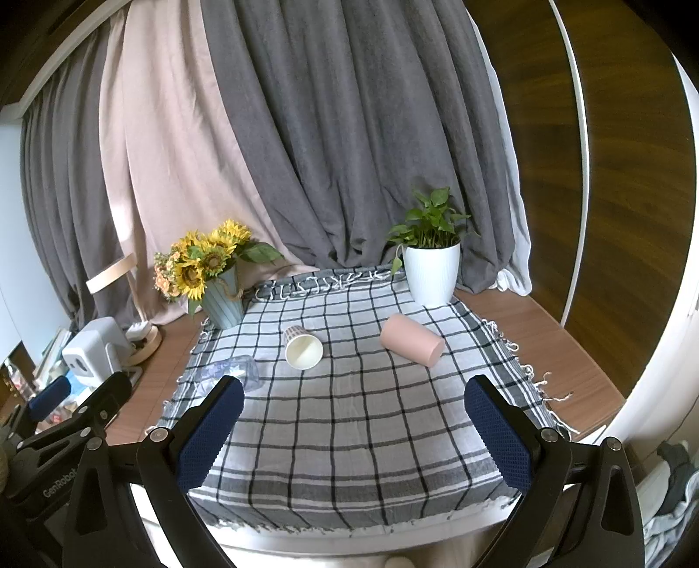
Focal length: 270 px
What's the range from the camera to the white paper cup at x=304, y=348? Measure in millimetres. 503 millimetres.
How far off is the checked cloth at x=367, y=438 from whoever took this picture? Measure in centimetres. 35.9 centimetres.
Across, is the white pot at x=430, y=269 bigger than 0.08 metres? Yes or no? Yes.
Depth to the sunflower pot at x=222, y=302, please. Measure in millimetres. 637 millimetres.
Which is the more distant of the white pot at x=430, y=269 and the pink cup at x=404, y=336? The white pot.
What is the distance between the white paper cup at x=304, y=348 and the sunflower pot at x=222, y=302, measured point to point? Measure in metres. 0.292 metres.
